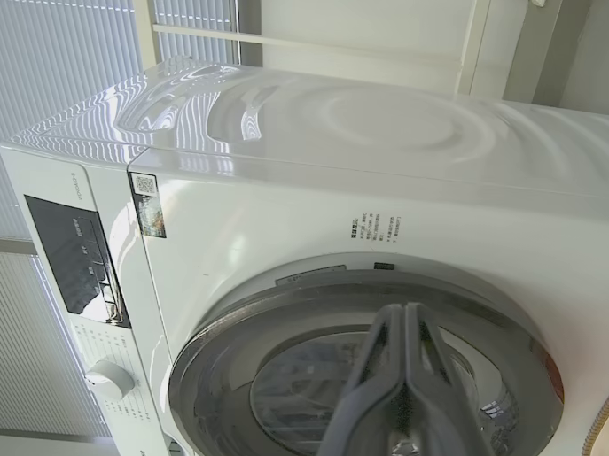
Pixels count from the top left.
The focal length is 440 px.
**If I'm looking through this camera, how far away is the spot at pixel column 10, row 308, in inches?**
~74.9 inches

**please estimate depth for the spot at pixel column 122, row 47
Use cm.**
~135.9 centimeters

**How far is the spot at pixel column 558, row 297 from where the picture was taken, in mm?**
~421 millimeters

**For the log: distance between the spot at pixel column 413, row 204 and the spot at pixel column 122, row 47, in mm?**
~1233 millimeters

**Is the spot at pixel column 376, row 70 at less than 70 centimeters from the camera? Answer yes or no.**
no

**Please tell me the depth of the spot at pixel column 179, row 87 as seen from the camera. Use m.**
~0.659 meters

